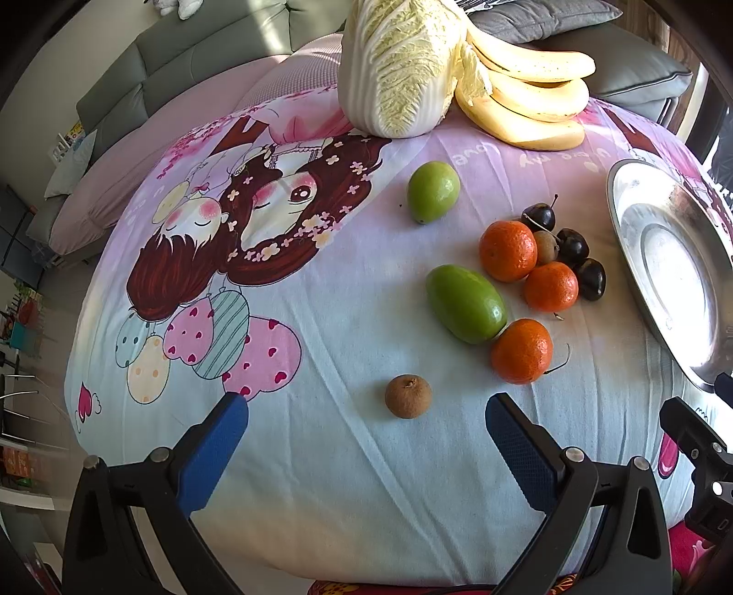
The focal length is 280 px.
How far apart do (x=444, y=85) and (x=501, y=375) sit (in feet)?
0.756

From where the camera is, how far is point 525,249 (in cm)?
15.0

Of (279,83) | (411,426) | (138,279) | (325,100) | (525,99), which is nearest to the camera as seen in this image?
(411,426)

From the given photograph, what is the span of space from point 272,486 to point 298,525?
3.1cm

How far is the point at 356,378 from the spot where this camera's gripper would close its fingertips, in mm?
39

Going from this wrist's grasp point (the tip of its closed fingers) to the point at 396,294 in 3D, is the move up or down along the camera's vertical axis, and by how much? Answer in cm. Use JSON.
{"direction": "up", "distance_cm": 4.8}

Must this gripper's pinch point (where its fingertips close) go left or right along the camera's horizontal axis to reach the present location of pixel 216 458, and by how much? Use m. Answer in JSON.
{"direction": "left", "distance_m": 0.051}

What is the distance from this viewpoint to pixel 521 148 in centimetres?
21.7

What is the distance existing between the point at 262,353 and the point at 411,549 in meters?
0.164

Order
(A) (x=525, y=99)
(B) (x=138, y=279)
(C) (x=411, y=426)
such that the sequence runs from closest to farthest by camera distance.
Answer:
1. (C) (x=411, y=426)
2. (A) (x=525, y=99)
3. (B) (x=138, y=279)

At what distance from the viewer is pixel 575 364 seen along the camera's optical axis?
0.142 meters

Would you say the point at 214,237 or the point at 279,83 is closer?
the point at 214,237

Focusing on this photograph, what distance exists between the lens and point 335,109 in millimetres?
294

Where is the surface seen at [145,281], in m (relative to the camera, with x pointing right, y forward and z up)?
(-0.242, 0.238, 0.037)

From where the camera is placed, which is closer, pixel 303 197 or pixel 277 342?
pixel 277 342

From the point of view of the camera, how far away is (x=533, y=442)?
0.234 feet

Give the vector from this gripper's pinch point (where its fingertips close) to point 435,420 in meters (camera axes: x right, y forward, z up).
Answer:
(0.041, 0.020, -0.027)

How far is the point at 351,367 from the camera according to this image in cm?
17.3

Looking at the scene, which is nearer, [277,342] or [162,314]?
[277,342]

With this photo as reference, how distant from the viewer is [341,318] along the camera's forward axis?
0.186m

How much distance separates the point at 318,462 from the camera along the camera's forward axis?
0.503 ft

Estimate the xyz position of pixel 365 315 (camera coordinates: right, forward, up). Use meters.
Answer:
(0.000, 0.184, 0.000)

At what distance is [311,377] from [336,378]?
0.054 ft

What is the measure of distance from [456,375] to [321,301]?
0.102 metres

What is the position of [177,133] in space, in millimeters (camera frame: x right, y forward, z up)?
(-472, 475, 455)

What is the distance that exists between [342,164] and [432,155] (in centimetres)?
8.6

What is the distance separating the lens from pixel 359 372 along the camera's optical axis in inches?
6.70
